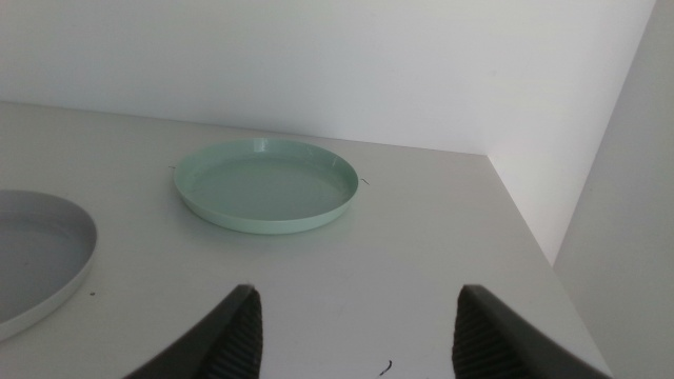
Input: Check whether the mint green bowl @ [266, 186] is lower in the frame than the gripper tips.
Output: no
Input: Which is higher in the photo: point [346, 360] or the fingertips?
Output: the fingertips
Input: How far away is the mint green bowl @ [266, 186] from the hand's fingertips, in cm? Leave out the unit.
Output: 38.8
